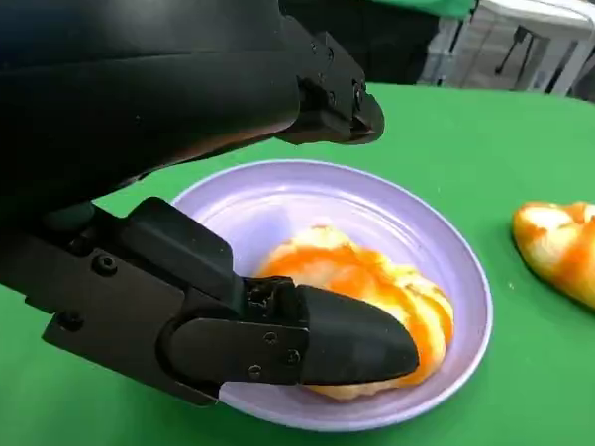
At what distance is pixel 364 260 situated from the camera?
0.715 ft

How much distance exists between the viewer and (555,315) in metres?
0.243

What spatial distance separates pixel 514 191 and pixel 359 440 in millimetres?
282

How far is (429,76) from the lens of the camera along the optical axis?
0.926 m

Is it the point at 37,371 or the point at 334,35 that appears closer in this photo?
the point at 37,371

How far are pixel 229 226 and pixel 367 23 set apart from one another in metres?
0.722

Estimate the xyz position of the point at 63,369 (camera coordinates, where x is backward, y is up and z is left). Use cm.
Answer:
(-18.0, -6.8, 10.8)

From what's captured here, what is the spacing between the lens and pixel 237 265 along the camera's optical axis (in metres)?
0.237

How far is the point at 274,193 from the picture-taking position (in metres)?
0.287

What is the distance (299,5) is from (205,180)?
2.109 feet

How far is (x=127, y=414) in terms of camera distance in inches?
6.62

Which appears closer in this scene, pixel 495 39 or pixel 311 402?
pixel 311 402

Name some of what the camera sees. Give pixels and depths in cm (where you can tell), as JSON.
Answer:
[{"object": "lilac plate", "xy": [283, 202], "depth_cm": 28.5}, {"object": "orange-glazed bread", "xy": [366, 298]}]

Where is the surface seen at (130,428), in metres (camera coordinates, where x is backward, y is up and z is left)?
(-0.164, -0.088, 0.071)

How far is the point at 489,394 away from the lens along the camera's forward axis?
0.643ft

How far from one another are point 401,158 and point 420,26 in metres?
0.613

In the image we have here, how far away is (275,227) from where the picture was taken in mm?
268

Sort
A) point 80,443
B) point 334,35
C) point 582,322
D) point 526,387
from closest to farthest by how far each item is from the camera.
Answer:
1. point 80,443
2. point 526,387
3. point 582,322
4. point 334,35
